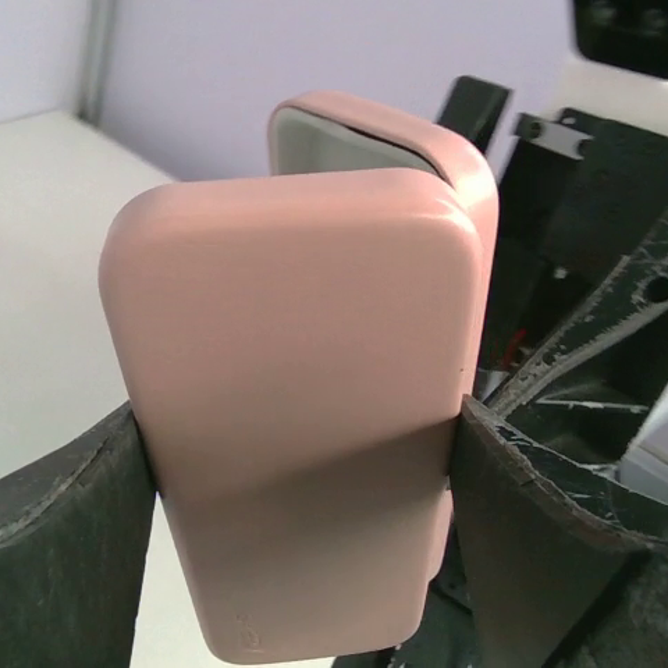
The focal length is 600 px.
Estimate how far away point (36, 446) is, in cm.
49.3
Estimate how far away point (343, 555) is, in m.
0.146
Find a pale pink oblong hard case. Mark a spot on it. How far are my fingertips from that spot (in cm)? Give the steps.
Where the fingertips would meet: at (305, 409), depth ≈ 14.9 cm
Pale pink oblong hard case: at (290, 291), depth ≈ 10.5 cm
Ahead = object depth − fingertip depth = 10.5 − 14.9 = -4.4 cm
Right of the fingertips ≈ -0.2 cm
Down from the fingertips ≈ -2.6 cm
Total distance = √(ahead² + right² + down²) = √((-4.4)² + (-0.2)² + (-2.6)²) = 5.1 cm
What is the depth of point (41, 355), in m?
0.561
